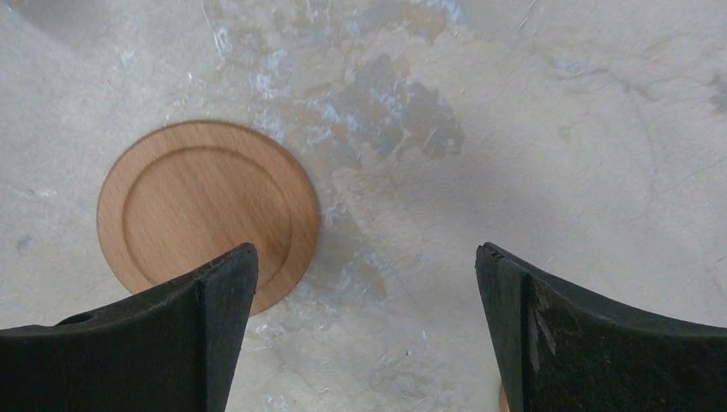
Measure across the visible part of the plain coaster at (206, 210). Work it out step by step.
Actual size ≈ 9.2 cm
Edge pixels: (99, 192), (318, 233)
Size in pixels = √((318 - 99)² + (233 - 192)²) = 223 px
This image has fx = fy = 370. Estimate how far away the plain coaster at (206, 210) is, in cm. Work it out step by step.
Distance = focal length × actual size / size in pixels = 370 × 9.2 / 223 = 15.3 cm
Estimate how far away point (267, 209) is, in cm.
16.4
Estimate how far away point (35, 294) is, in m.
0.159
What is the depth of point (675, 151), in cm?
19.9
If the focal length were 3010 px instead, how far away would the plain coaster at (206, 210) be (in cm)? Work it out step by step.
Distance = focal length × actual size / size in pixels = 3010 × 9.2 / 223 = 124.2 cm
